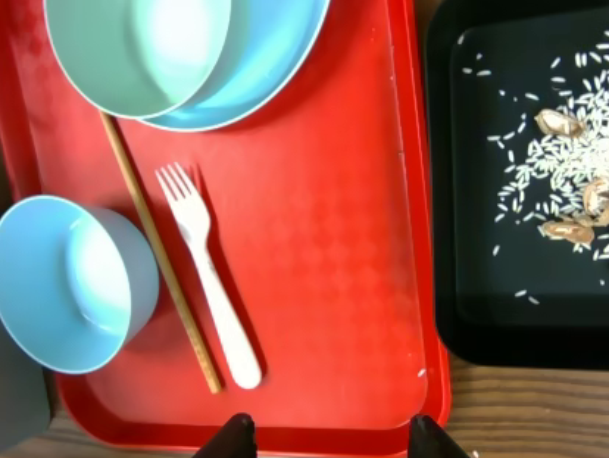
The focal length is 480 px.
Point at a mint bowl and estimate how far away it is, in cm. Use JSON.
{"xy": [146, 43], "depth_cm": 30.7}
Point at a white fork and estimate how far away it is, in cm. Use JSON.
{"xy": [211, 277], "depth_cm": 32.4}
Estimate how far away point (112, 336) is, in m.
0.351
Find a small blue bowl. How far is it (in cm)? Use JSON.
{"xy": [63, 284], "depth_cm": 35.9}
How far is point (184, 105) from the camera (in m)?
0.280
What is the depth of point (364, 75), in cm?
27.6
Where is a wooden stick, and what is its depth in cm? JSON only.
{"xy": [161, 248], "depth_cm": 33.3}
